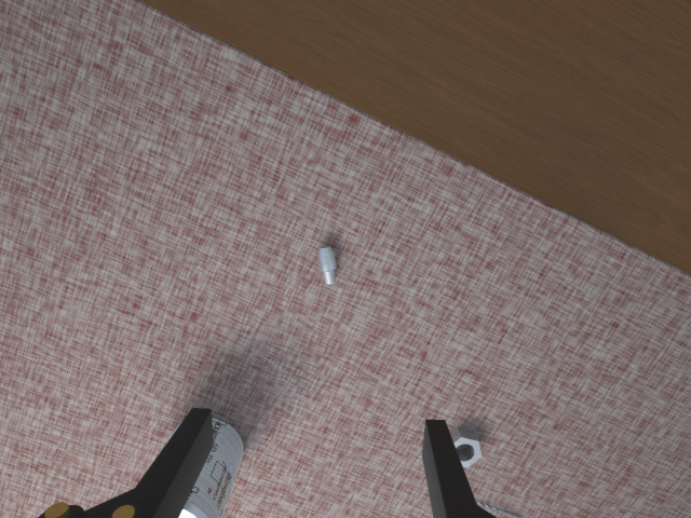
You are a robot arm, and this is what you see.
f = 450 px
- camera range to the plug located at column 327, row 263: 0.39 m
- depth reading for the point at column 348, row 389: 0.44 m
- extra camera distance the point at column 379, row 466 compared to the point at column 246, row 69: 0.10 m
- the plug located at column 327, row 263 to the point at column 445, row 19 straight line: 0.89 m
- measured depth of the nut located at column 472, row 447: 0.45 m
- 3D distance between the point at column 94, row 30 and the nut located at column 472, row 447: 0.50 m
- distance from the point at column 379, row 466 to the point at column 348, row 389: 0.10 m
